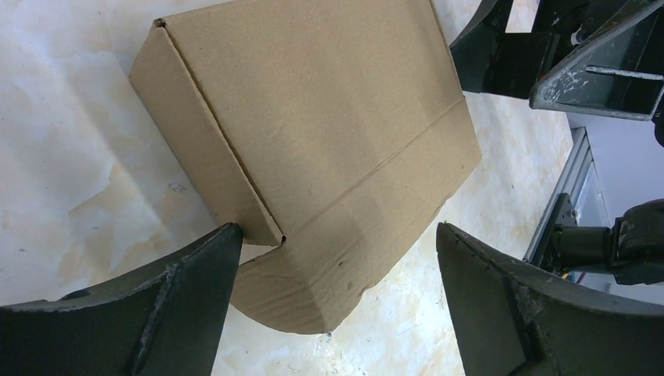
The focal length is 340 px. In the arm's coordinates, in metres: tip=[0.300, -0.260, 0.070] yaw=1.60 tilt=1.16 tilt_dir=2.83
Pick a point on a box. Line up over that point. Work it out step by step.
Box: pixel (301, 94)
Spot straight below the gripper: (332, 232)
Gap right in the image ≈ -0.020 m
Gap up in the image ≈ 0.059 m
Image right, in the arm's axes = (cos(yaw), sin(yaw)) = (cos(1.60), sin(1.60)) = (-0.029, 1.000)
Image up, in the arm's axes = (-sin(yaw), cos(yaw)) = (-1.000, -0.029)
Move = gap right × image right + gap up × image up = -0.020 × (-0.029, 1.000) + 0.059 × (-1.000, -0.029) = (-0.058, -0.022) m
New position = tip + move = (0.300, -0.260) + (-0.058, -0.022) = (0.242, -0.282) m
Distance to move = √((-0.058)² + (-0.022)²) = 0.062 m
Already lined up (within 0.02 m)? 0.062 ≥ 0.02, so no
